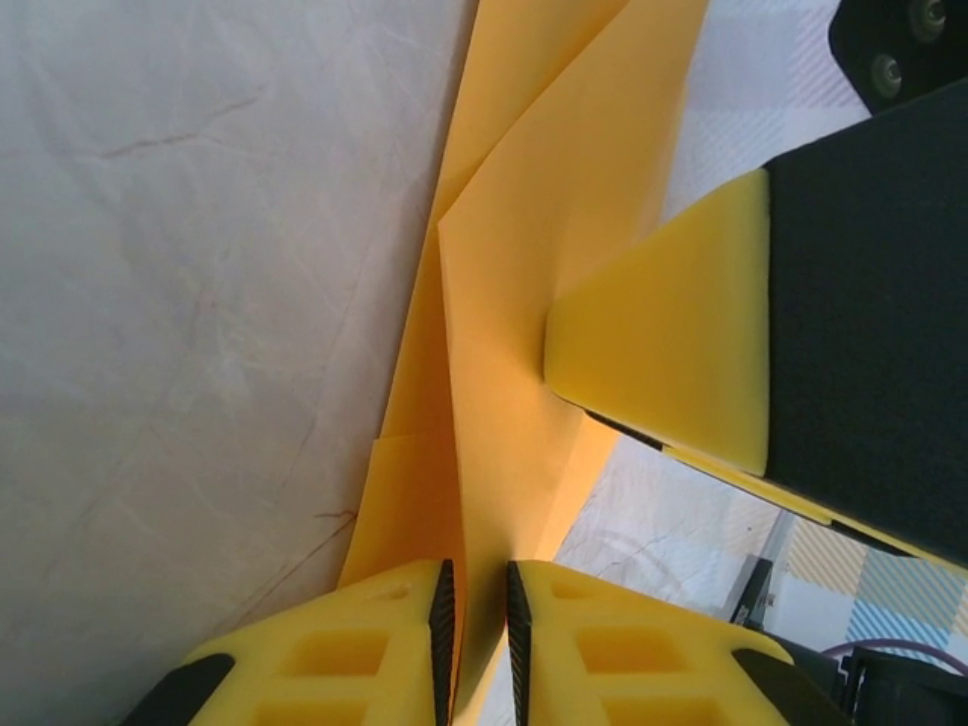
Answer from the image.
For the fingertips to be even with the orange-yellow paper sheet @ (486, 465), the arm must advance 0.7 in.
